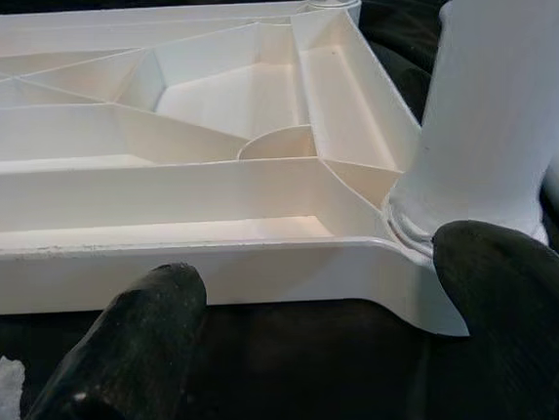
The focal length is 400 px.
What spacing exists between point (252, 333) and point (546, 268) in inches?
3.94

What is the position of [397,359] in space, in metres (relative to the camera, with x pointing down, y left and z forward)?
(0.052, -0.041, 0.136)

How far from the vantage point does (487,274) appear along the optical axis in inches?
3.07

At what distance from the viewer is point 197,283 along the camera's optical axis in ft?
0.33

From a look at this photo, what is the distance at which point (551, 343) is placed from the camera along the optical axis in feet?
0.20

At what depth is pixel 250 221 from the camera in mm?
174

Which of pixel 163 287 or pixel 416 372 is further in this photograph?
pixel 416 372

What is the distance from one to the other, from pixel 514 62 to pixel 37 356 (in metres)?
0.17

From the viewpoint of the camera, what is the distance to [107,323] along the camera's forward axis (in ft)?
0.23

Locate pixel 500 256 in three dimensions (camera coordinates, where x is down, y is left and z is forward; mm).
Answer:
(9, -43, 76)

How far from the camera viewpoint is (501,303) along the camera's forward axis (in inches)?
2.87

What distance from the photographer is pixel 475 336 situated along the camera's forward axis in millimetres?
83

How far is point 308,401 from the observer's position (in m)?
0.13

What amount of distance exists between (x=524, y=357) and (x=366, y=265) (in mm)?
66

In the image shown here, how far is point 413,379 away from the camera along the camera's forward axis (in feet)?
0.43

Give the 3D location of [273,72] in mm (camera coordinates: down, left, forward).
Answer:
(-107, 5, 309)

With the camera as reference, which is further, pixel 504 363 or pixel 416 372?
pixel 416 372

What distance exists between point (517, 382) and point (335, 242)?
65 millimetres

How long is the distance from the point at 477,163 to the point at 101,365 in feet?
0.31

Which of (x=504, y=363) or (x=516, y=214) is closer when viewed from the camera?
(x=504, y=363)

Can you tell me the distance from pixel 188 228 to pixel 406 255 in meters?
0.09
